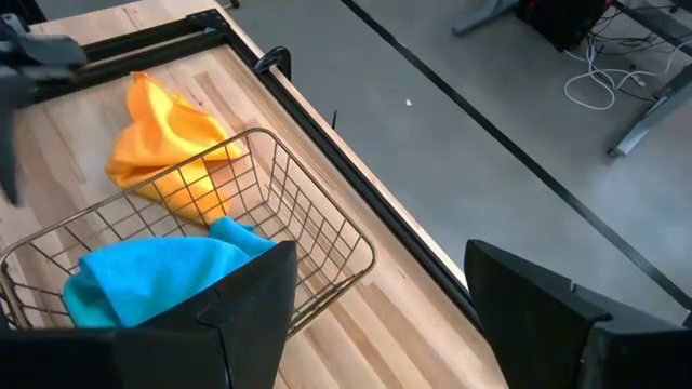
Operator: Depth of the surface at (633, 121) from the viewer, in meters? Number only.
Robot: 2.24
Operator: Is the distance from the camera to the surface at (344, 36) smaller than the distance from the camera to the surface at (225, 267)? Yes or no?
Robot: no
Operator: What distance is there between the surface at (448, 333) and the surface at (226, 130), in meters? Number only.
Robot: 0.45
